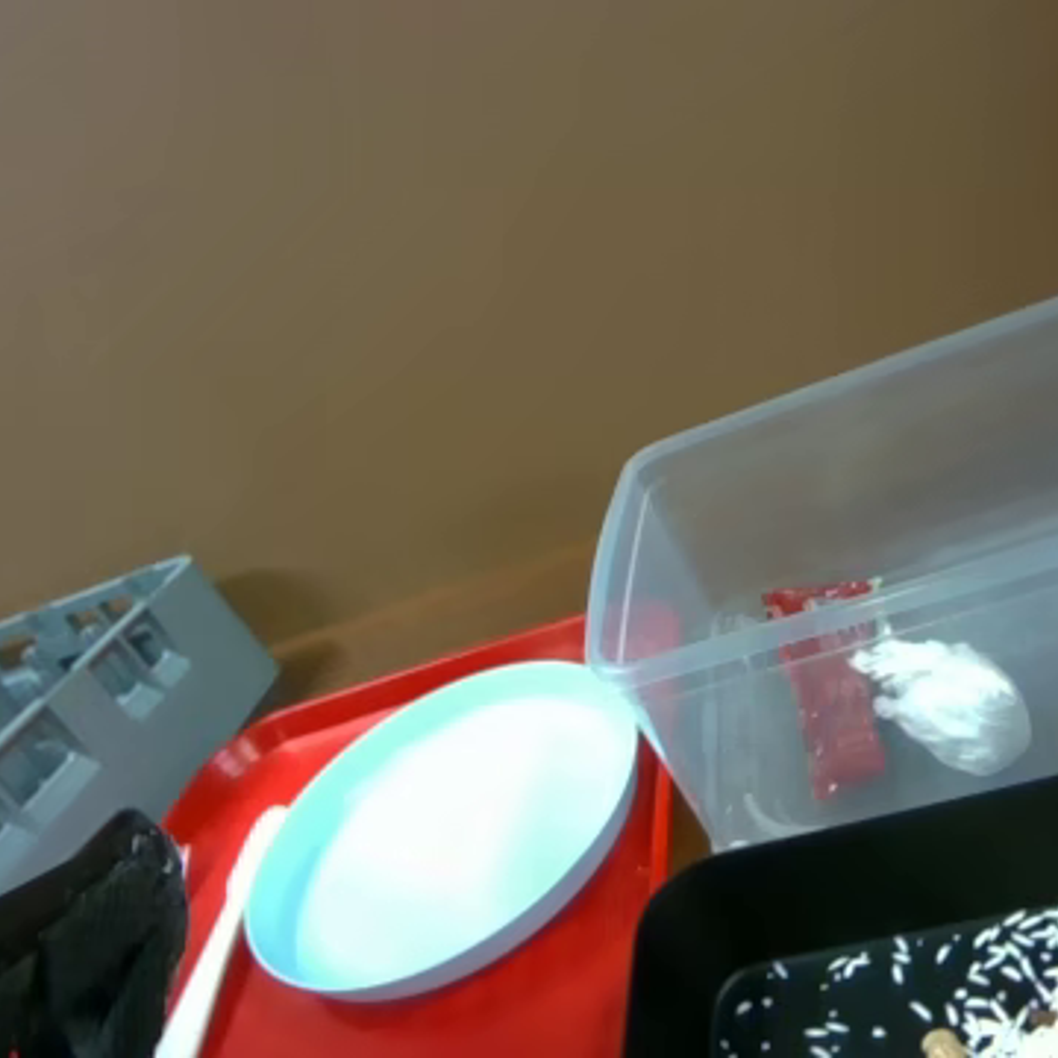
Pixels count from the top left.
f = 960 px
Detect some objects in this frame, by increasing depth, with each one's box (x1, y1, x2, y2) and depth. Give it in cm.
1. crumpled white plastic: [849, 638, 1032, 776], 28.5 cm
2. red packet: [764, 582, 888, 799], 28.8 cm
3. red tray: [165, 617, 673, 1058], 32.1 cm
4. white plastic utensil: [156, 805, 288, 1058], 37.5 cm
5. white oval plate: [244, 661, 638, 1002], 42.3 cm

